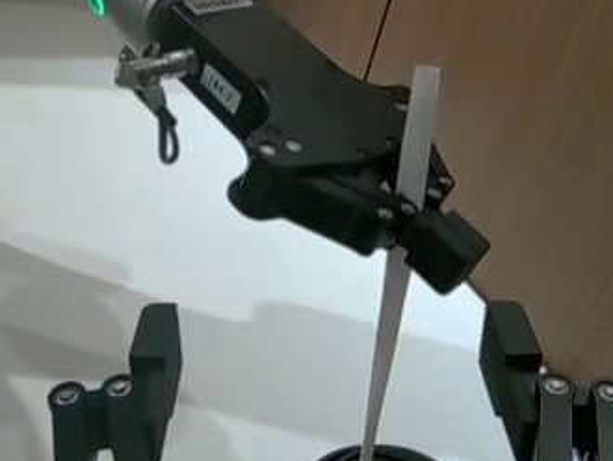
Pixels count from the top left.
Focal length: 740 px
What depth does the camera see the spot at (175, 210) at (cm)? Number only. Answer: 62.8
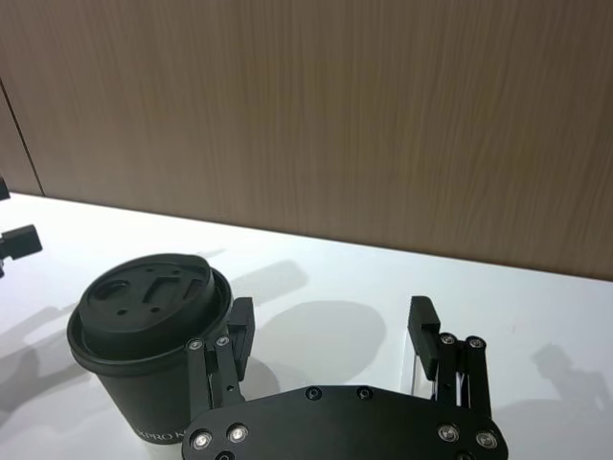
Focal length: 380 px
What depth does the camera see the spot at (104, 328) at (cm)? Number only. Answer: 18.6
